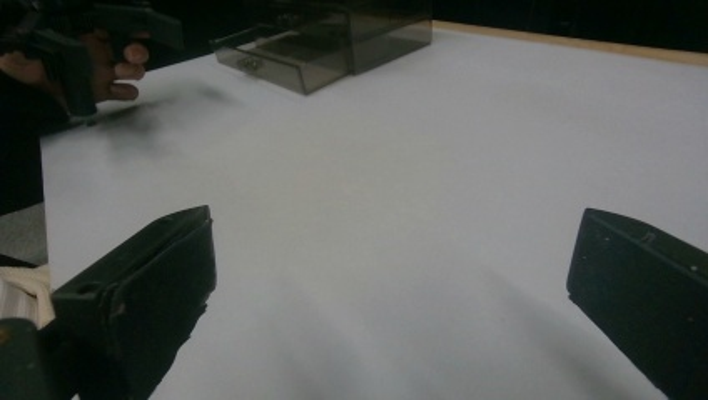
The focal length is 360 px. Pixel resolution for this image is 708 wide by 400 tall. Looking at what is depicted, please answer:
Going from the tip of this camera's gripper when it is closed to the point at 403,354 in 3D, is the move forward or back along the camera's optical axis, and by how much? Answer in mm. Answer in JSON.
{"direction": "forward", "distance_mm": 36}

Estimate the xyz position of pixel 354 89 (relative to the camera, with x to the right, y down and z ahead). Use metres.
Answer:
(0.001, -0.116, 0.381)

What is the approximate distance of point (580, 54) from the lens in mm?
376

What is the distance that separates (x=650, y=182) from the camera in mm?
210

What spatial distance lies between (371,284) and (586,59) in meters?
0.346

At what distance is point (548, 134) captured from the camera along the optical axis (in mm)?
264

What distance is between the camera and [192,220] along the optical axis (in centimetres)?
8.0

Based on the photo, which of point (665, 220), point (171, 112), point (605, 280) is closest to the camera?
point (605, 280)

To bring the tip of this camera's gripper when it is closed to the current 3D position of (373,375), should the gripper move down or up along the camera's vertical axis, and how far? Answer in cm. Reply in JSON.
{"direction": "down", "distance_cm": 6.3}

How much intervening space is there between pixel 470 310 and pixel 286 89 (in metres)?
0.323

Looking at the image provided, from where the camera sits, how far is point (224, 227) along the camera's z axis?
227 millimetres

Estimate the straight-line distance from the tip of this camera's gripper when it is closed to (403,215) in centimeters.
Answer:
10.5

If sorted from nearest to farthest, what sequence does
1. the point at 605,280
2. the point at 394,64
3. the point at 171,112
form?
the point at 605,280 → the point at 171,112 → the point at 394,64

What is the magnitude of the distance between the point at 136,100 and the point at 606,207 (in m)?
0.484

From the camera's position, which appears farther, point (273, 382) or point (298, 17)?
point (298, 17)

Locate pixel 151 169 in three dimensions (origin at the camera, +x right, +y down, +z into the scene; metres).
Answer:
(-0.167, -0.025, 0.299)

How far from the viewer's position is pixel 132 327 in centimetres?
6.0

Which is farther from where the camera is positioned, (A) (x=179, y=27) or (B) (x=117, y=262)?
(A) (x=179, y=27)

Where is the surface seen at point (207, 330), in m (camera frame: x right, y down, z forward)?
(-0.068, 0.061, 0.169)

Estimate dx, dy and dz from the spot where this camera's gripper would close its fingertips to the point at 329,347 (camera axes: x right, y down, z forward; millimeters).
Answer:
(-19, 57, 42)

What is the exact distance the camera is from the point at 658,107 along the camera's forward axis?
274 millimetres

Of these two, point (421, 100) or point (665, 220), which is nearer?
point (665, 220)

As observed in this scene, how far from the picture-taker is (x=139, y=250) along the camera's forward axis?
6.7 centimetres

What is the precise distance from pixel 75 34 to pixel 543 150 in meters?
0.405

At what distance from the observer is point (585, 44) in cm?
40.9

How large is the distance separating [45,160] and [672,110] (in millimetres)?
527

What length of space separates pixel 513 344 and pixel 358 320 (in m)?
0.065
